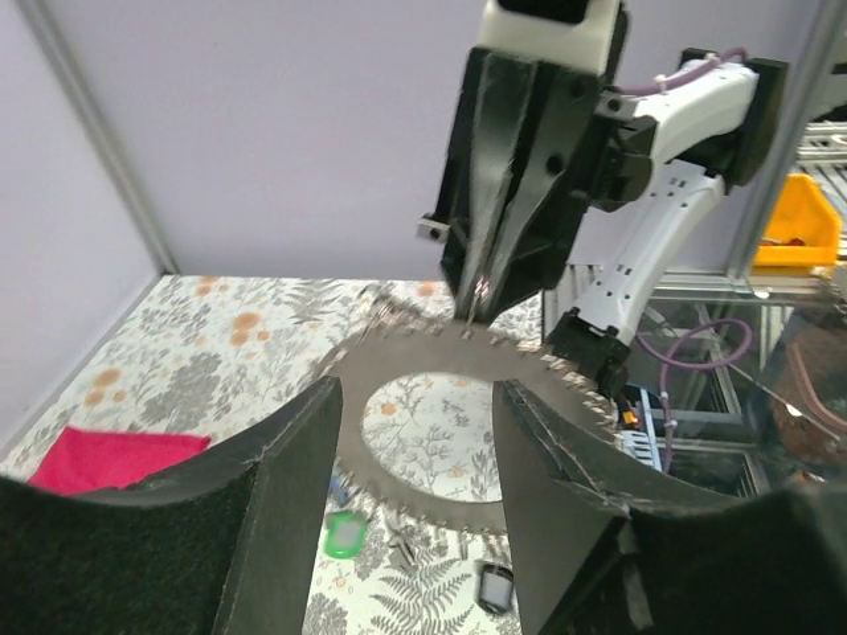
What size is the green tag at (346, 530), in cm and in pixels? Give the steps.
True span ≈ 5.0 cm
Edge pixels: (342, 558), (349, 511)
Span in pixels = sqrt((349 - 342)^2 + (558 - 511)^2) = 48 px
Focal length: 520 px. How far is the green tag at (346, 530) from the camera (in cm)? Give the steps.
Depth = focal length * true span / span in pixels = 520 * 5.0 / 48 = 54.2 cm
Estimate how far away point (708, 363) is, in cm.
68.8
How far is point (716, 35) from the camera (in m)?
0.635
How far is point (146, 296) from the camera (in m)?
0.928
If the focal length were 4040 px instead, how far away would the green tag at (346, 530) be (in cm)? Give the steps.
Depth = focal length * true span / span in pixels = 4040 * 5.0 / 48 = 420.8 cm
